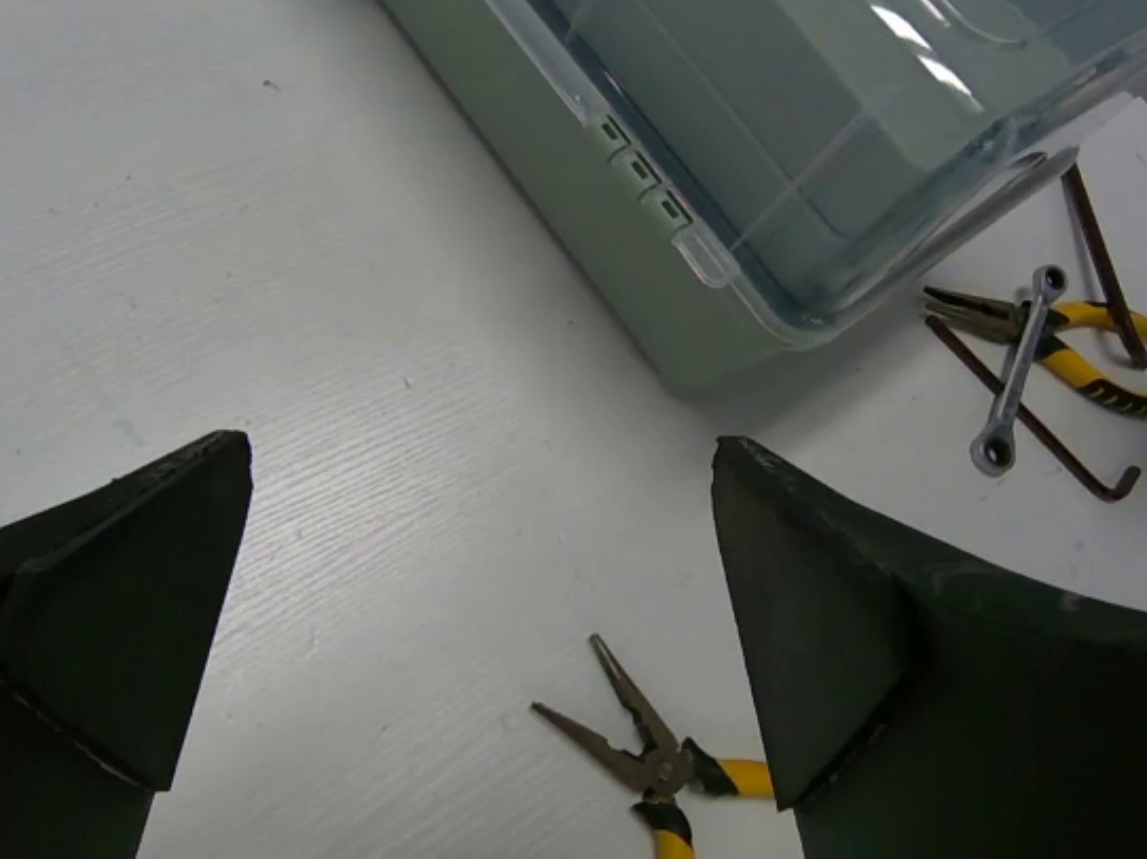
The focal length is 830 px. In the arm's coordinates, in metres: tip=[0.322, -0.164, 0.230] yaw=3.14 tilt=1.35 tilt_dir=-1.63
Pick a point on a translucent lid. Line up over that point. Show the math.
Translucent lid: at (834, 32)
Spot straight below the gripper: (359, 626)
Offset right in the picture ≈ 0.114 m
Offset up in the picture ≈ 0.152 m
Picture right, in the arm's axes = (cos(yaw), sin(yaw)) = (cos(3.14), sin(3.14)) = (-1.000, 0.002)
Picture up, in the arm's axes = (-sin(yaw), cos(yaw)) = (-0.002, -1.000)
Move = offset right × picture right + offset up × picture up = 0.114 × (-1.000, 0.002) + 0.152 × (-0.002, -1.000) = (-0.114, -0.152) m
Goal = tip + move = (0.322, -0.164) + (-0.114, -0.152) = (0.208, -0.316) m
Distance to move = √((-0.114)² + (-0.152)²) = 0.190 m
Lined up before moving (within 0.02 m)? 0.190 ≥ 0.02, so no
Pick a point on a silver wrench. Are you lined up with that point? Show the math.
Silver wrench: at (995, 445)
Spot straight below the gripper: (359, 626)
Offset right in the picture ≈ 0.334 m
Offset up in the picture ≈ 0.107 m
Picture right, in the arm's axes = (cos(yaw), sin(yaw)) = (cos(3.14), sin(3.14)) = (-1.000, 0.002)
Picture up, in the arm's axes = (-sin(yaw), cos(yaw)) = (-0.002, -1.000)
Move = offset right × picture right + offset up × picture up = 0.334 × (-1.000, 0.002) + 0.107 × (-0.002, -1.000) = (-0.334, -0.106) m
Goal = tip + move = (0.322, -0.164) + (-0.334, -0.106) = (-0.012, -0.270) m
Distance to move = √((-0.334)² + (-0.106)²) = 0.350 m
Lined up (within 0.02 m)? 0.350 ≥ 0.02, so no
